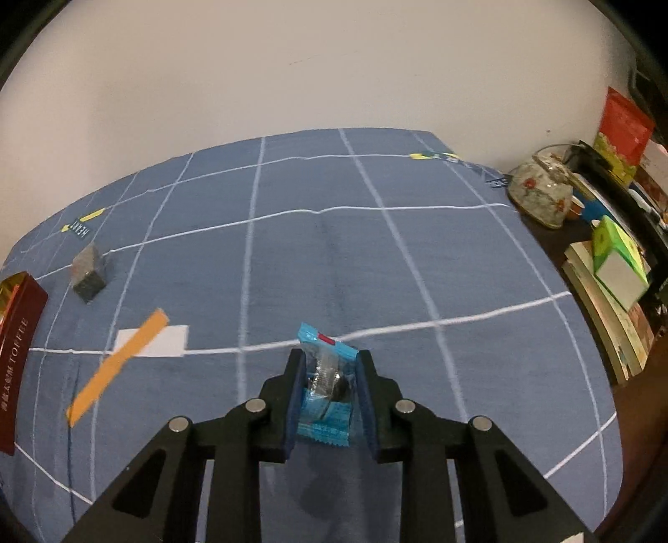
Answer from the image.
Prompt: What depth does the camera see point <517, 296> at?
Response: roughly 17 cm

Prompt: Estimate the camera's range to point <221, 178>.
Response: roughly 29 cm

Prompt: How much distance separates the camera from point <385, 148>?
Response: roughly 32 cm

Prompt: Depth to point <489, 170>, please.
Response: roughly 43 cm

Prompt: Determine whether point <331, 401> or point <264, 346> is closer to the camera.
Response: point <331, 401>

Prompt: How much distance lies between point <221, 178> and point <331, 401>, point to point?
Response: roughly 30 cm

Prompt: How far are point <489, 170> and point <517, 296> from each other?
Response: roughly 41 cm

